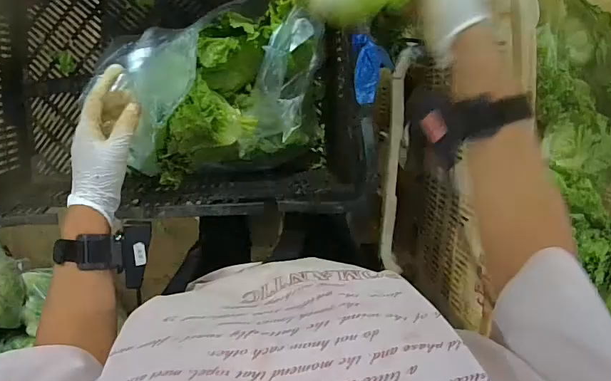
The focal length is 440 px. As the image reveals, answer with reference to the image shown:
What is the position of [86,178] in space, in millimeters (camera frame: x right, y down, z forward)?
(-213, -12, 391)

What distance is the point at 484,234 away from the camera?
0.378 metres

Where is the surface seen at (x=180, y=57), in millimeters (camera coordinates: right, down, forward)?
(-154, -169, 518)

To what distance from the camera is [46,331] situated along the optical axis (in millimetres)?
347

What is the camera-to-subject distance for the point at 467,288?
619 millimetres

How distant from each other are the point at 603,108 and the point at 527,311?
51.2 cm

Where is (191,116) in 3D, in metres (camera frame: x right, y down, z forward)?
(-0.141, -0.094, 0.527)

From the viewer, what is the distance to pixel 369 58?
0.544 m

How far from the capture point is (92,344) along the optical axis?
35.7 centimetres

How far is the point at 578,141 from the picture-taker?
0.593 m

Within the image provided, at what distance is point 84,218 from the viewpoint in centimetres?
38.9

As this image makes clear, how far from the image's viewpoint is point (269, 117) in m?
0.609

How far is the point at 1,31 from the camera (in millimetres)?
606
